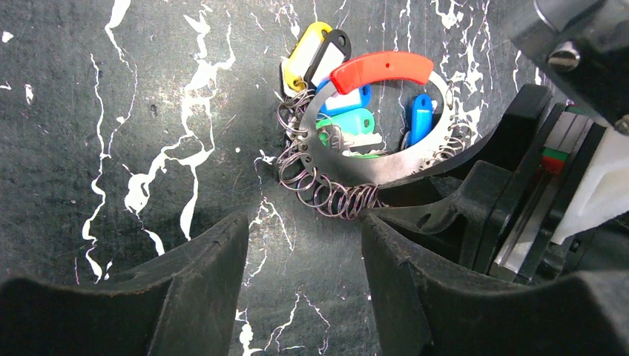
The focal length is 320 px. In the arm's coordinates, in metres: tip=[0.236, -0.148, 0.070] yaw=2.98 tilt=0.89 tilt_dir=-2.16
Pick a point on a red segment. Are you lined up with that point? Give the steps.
Red segment: at (380, 66)
Where the gripper would land if lowered vertically: (263, 202)
Error right in the image ≈ 0.070 m
Error up in the image ≈ 0.085 m
Image right, in the arm's axes = (cos(yaw), sin(yaw)) = (cos(2.98), sin(2.98)) = (-0.987, 0.161)
Image up, in the arm's axes = (-sin(yaw), cos(yaw)) = (-0.161, -0.987)
Move = error right · image right + error up · image up = 0.070 · (-0.987, 0.161) + 0.085 · (-0.161, -0.987) = (-0.083, -0.073) m
New position = tip + move = (0.236, -0.148) + (-0.083, -0.073) = (0.153, -0.221) m
Distance to move = √((-0.083)² + (-0.073)²) = 0.111 m
Lined up (within 0.02 m)? 0.111 ≥ 0.02, so no
